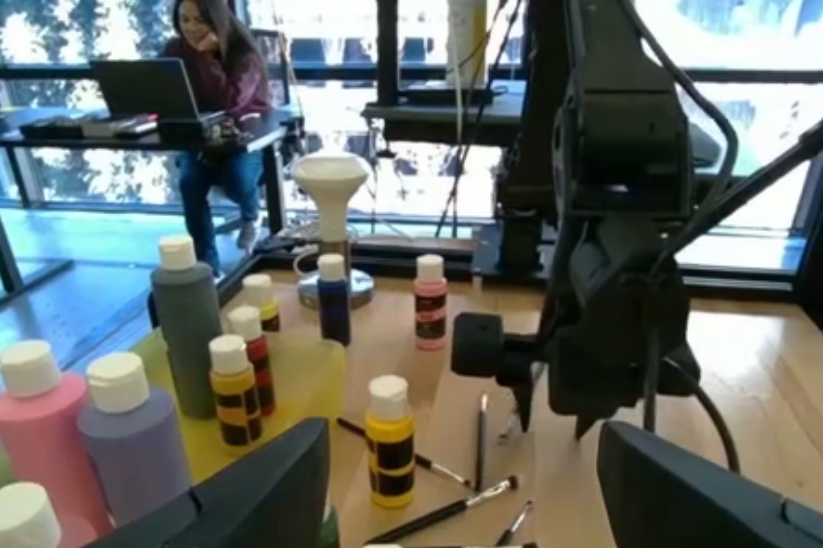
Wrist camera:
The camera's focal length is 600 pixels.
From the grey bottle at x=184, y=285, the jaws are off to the right as seen in the photo.
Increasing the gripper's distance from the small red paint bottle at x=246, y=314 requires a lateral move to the right.
